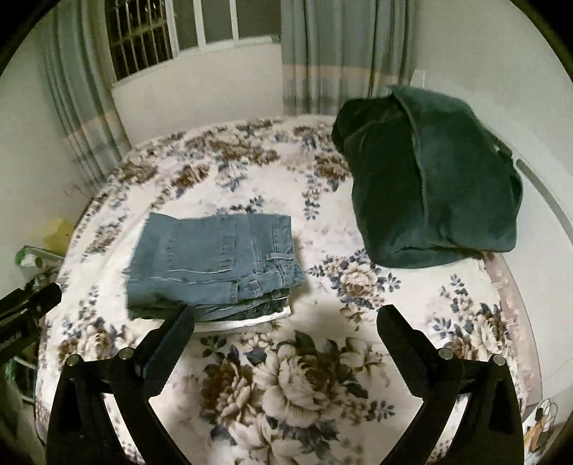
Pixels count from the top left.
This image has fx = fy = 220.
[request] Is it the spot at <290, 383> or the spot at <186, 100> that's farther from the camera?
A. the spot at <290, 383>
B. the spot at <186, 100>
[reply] B. the spot at <186, 100>
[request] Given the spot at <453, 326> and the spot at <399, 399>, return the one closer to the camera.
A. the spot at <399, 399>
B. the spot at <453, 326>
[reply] A. the spot at <399, 399>
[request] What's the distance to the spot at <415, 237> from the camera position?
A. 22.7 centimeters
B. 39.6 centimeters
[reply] B. 39.6 centimeters
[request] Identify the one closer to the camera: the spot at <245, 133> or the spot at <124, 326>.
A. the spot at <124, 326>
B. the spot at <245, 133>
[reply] A. the spot at <124, 326>
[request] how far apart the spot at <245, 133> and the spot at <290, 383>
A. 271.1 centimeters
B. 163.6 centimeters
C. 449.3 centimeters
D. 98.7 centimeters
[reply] D. 98.7 centimeters
